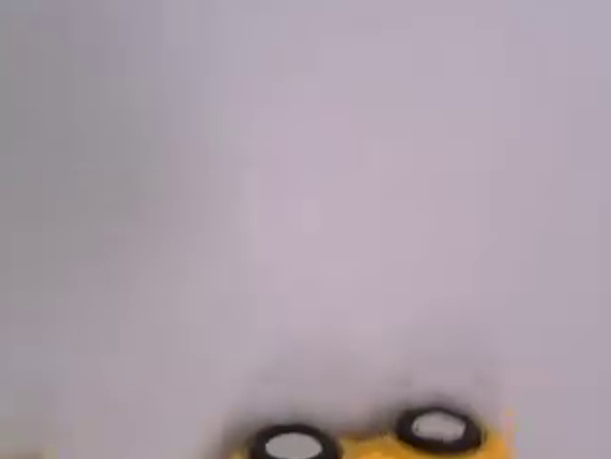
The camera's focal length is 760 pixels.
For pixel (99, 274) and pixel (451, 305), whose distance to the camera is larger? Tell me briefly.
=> Pixel (451, 305) sits farther back.
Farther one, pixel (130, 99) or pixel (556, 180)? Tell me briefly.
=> Pixel (556, 180) is further away.
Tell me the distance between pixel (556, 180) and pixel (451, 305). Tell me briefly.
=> Around 53 millimetres, point to point.
